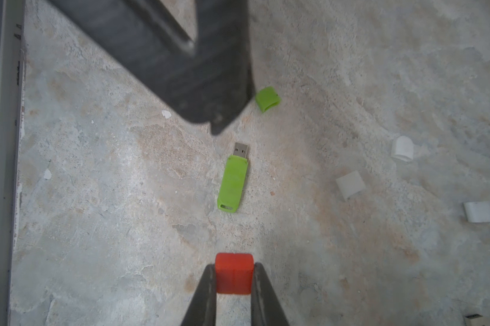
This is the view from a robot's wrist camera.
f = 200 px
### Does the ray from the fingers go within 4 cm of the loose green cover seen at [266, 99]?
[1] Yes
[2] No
[2] No

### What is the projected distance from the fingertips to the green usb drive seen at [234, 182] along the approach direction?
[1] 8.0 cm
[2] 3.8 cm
[1] 8.0 cm

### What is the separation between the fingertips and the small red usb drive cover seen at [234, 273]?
1.3 cm

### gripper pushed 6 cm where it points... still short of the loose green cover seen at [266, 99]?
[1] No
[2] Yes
[2] Yes

